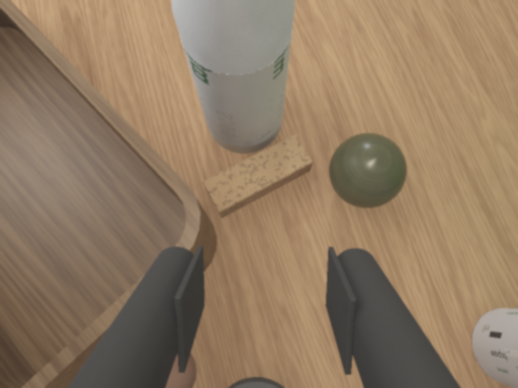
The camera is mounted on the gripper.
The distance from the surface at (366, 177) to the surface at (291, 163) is 6.1 cm.
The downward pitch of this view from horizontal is 75°.
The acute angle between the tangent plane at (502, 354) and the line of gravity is 0°.
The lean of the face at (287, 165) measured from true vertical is 90°.
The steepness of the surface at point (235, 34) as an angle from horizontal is 64°.
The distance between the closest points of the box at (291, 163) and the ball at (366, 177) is 1.3 cm.
